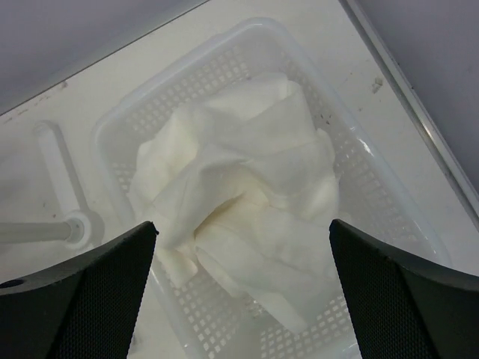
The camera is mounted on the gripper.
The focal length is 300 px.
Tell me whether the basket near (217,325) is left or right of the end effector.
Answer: left
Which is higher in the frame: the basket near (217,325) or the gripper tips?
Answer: The gripper tips
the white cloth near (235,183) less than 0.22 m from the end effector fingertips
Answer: Yes
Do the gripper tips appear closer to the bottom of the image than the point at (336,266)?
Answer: No
